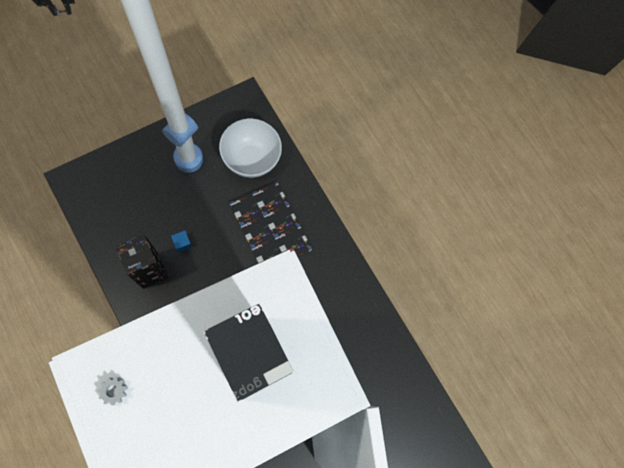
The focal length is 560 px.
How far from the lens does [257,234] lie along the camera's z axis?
1.474m

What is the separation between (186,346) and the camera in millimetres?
652

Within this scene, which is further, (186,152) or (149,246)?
(186,152)

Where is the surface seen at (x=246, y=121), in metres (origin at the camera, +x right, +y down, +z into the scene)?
(-0.177, -0.305, 1.503)

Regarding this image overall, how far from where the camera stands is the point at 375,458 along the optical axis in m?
0.640

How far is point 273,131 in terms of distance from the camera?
1.501m

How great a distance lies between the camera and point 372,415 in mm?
652

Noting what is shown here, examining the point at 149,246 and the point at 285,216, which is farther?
the point at 285,216

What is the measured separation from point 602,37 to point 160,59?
2.058 metres

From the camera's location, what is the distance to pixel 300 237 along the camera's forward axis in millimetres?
1483

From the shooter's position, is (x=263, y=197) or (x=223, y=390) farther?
(x=263, y=197)

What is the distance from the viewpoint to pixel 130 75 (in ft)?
7.669

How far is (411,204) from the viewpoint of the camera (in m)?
2.312

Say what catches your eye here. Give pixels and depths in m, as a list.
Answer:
- box (248,352): 0.534 m
- bowl (250,147): 1.548 m
- cube (181,241): 1.424 m

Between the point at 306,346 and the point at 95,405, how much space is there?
0.248m

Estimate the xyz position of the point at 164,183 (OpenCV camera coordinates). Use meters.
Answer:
(-0.399, -0.138, 1.500)

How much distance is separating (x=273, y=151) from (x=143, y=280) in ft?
1.610

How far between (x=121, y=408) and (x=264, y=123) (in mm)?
1009
